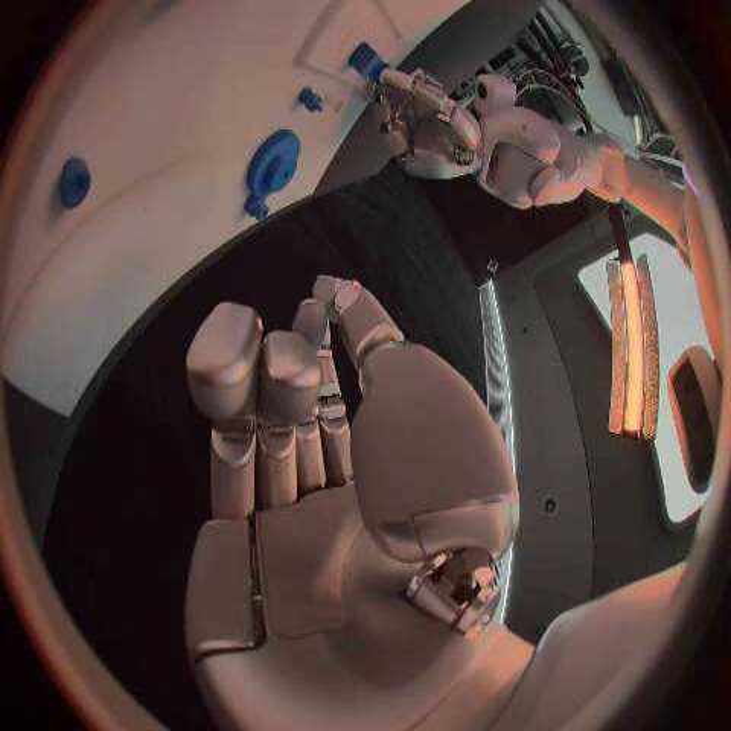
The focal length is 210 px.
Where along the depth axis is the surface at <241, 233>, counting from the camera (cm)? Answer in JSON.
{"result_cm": 20.0}
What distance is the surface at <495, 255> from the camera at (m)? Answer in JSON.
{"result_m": 2.431}
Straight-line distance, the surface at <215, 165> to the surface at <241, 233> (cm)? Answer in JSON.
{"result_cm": 10.9}
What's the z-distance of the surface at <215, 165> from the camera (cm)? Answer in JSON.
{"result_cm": 9.7}
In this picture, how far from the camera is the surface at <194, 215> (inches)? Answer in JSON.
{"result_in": 4.4}
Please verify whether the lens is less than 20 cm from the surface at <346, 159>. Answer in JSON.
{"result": false}
